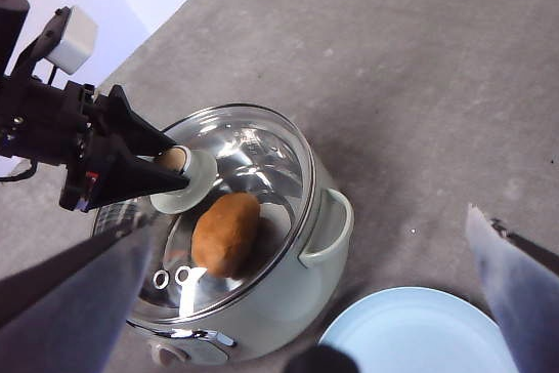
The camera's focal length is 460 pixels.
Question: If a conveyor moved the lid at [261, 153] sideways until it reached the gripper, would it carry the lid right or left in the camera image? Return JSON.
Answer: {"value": "right"}

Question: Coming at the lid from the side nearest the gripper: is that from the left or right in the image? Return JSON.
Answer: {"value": "right"}

